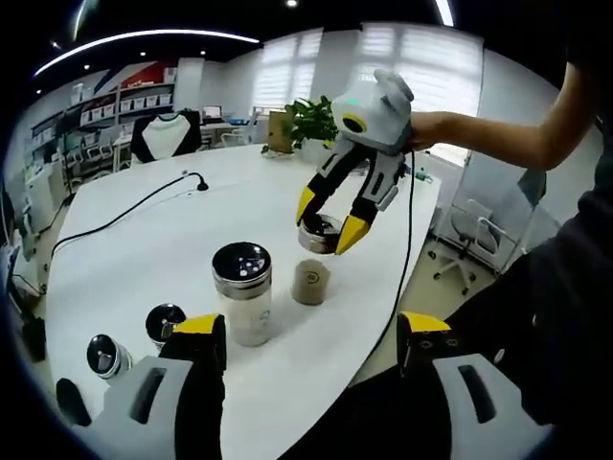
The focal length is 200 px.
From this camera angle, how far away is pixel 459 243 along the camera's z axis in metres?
1.845

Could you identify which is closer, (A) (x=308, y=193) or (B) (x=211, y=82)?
(A) (x=308, y=193)

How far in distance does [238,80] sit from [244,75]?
0.754 feet

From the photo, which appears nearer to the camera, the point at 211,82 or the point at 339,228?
the point at 339,228

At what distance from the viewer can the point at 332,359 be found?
0.205 m

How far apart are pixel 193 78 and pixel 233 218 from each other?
5094 mm

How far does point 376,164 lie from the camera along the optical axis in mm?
204

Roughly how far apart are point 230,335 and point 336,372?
0.136m

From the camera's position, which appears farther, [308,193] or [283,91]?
[283,91]

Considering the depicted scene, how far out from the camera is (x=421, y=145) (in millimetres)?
227

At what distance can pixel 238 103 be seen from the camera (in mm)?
3721

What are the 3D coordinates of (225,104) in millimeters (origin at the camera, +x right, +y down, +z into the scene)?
(-2192, -3071, 3991)

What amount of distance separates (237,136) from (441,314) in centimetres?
294.4

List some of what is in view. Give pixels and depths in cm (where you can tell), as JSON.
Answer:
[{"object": "small seasoning bottle", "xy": [311, 283], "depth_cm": 25.4}, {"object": "taller shaker", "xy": [241, 287], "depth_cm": 14.6}, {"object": "black cable", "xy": [141, 202]}]

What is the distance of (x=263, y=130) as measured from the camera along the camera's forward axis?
2.471 m

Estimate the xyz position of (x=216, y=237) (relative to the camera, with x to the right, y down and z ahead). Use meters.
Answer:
(-0.192, 0.018, 0.369)

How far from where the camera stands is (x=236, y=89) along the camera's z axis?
362.6cm

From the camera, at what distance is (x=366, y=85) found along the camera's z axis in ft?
0.510
